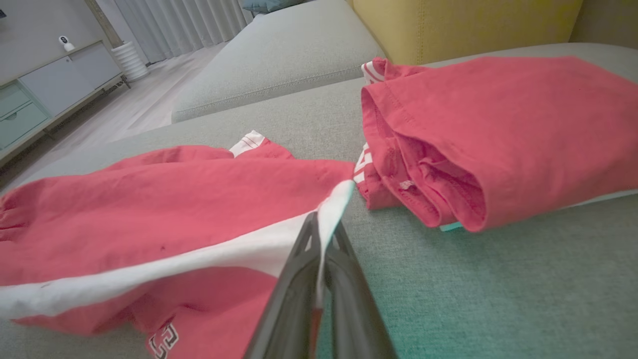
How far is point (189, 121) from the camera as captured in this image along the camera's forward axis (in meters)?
0.40

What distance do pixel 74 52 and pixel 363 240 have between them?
10.411 feet

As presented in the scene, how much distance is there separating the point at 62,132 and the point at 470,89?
3.04 m

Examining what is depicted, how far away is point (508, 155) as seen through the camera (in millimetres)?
119

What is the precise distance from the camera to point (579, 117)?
0.458ft

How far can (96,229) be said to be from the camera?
159 mm

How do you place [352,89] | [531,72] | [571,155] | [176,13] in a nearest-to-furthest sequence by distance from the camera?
[571,155] < [531,72] < [352,89] < [176,13]

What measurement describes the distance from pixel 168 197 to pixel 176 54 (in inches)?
169.86

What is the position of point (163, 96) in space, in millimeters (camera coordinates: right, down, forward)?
(-1306, -863, 2026)

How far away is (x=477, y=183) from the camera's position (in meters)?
0.14

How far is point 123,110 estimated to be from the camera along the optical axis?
6.582ft

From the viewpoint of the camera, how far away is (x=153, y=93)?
2187 millimetres

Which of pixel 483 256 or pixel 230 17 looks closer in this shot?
pixel 483 256

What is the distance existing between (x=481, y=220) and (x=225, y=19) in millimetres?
4046

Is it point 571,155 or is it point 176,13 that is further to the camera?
point 176,13

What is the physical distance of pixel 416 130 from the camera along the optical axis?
0.17m

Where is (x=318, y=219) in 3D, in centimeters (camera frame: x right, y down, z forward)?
(0.0, 0.8, 9.6)
